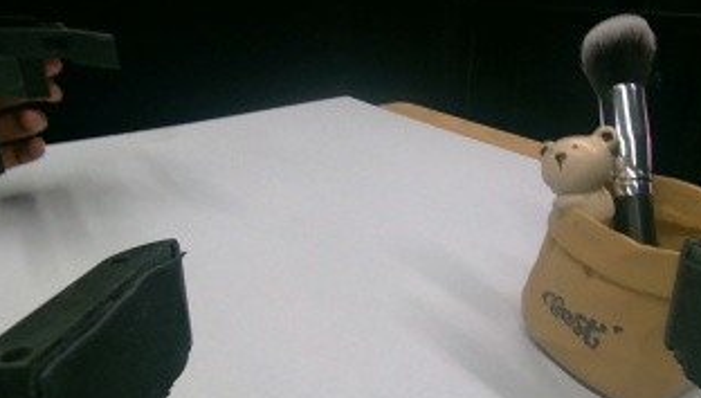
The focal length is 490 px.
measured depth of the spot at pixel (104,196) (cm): 41
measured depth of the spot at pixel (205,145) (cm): 53
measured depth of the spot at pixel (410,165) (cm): 47
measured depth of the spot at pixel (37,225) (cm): 37
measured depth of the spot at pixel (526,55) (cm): 143
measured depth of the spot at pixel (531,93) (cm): 146
